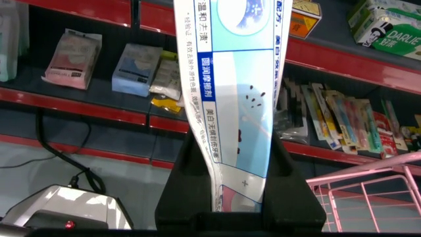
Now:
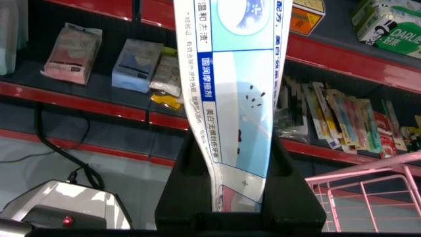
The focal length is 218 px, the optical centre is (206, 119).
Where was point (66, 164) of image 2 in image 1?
[68, 169]
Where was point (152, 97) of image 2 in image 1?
[152, 101]
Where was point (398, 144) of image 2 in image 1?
[398, 144]
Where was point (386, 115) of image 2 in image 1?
[386, 115]
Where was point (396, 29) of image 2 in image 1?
[393, 31]
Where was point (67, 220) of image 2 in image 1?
[69, 225]
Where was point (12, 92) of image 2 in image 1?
[14, 98]
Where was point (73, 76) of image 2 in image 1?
[74, 81]
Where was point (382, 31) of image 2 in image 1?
[378, 33]
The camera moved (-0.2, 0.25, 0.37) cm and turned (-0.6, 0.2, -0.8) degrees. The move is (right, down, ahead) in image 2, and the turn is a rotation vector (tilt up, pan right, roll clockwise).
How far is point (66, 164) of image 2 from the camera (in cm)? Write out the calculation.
Match in image 1: (68, 169)
Lens distortion: small
With the camera's turn undone = (68, 169) rotated by (0.6, -0.2, 0.8) degrees = (67, 165)
Parallax in x = 67 - 66 = 1 px, too small to triangulate
Estimated depth: about 107.1 cm
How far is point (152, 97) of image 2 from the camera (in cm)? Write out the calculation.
Match in image 1: (152, 101)
Lens distortion: small
With the camera's turn undone = (152, 101) rotated by (0.6, -0.2, 0.8) degrees = (151, 98)
Parallax in x = 151 - 152 = -1 px, too small to triangulate
Estimated depth: about 74.2 cm
